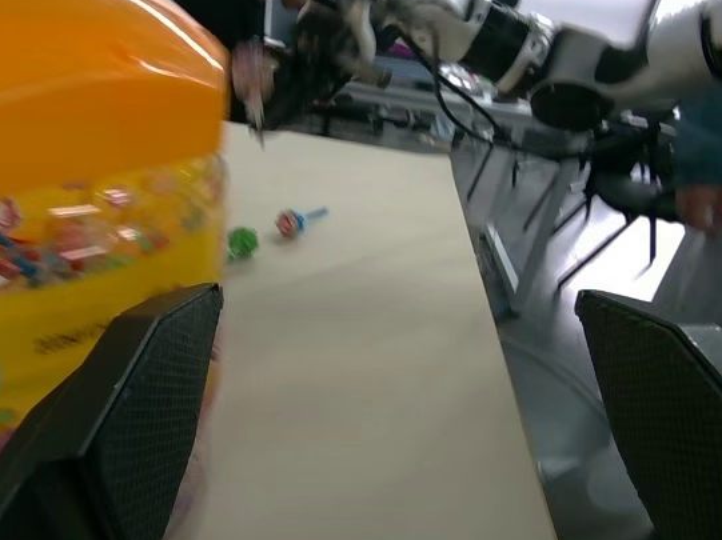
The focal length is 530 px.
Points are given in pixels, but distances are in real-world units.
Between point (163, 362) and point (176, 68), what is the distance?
7.2 centimetres

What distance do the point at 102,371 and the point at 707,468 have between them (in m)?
0.08

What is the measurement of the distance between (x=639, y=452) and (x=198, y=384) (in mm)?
72

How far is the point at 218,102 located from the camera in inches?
4.90

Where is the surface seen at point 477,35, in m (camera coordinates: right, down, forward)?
(0.090, -0.183, 0.408)

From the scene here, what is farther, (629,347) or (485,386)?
(485,386)

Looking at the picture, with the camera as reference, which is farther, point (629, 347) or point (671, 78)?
point (671, 78)

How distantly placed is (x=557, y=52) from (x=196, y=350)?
1.387ft

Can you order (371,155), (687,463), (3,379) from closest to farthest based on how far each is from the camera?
(687,463), (3,379), (371,155)

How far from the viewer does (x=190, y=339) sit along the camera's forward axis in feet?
0.28

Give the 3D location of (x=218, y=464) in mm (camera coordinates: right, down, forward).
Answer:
(-72, 98, 263)

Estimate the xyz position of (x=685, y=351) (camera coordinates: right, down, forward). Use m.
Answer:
(0.044, 0.011, 0.071)

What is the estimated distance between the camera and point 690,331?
0.07 m

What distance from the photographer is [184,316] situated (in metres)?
0.08

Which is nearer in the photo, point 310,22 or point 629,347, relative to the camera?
point 629,347

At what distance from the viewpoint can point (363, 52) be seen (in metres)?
0.40

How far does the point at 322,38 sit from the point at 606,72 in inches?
8.89

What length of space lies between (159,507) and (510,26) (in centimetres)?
43.1

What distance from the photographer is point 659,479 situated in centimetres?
7.5

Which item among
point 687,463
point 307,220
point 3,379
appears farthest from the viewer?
point 307,220

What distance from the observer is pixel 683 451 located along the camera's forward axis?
70 millimetres

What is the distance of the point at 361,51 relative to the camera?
40.0cm

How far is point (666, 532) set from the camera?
0.242 feet
